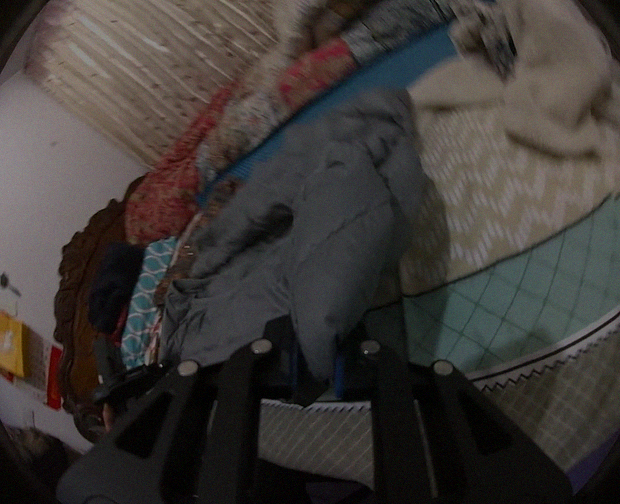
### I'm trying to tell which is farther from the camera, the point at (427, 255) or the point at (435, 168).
the point at (435, 168)

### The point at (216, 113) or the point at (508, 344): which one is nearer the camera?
the point at (508, 344)

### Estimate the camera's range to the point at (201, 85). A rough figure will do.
approximately 1026 millimetres

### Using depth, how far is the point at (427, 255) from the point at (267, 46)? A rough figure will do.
approximately 1326 millimetres

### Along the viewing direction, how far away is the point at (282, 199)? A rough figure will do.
approximately 297 millimetres

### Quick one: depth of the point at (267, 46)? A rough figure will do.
approximately 901 millimetres

